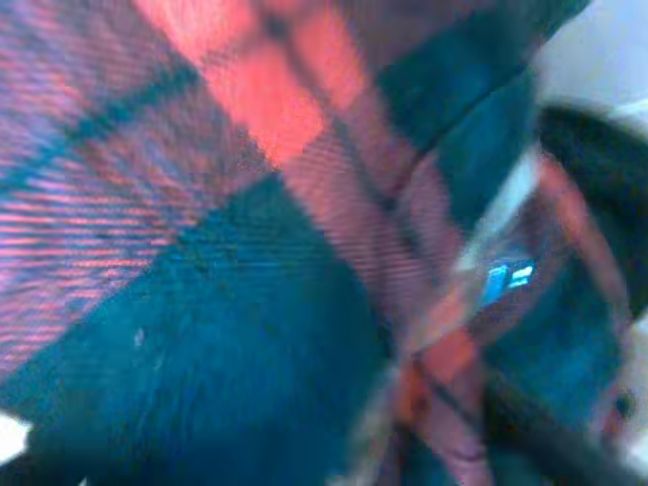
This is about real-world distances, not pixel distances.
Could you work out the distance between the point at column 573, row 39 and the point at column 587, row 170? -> 8.7 cm
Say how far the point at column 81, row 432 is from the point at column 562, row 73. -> 27.1 cm
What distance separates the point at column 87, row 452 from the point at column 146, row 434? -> 0.9 cm
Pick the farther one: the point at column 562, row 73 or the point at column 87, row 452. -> the point at column 562, row 73
